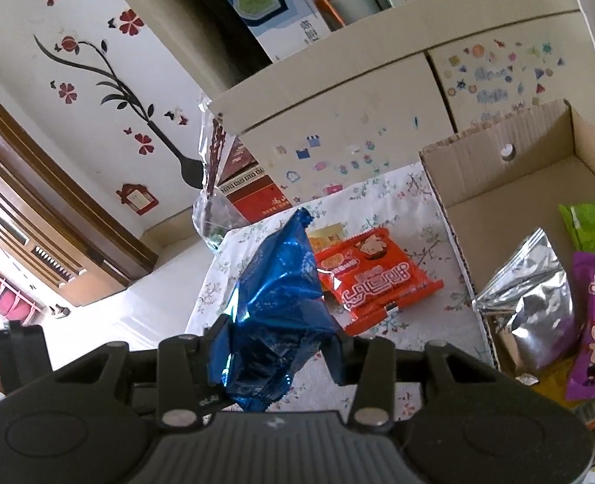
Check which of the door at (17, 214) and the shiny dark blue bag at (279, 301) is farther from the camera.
the door
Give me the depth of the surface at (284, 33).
0.323 m
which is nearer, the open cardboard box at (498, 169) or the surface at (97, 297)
the open cardboard box at (498, 169)
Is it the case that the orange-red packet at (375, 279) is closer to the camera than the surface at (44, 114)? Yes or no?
yes
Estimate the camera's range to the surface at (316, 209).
0.451 m
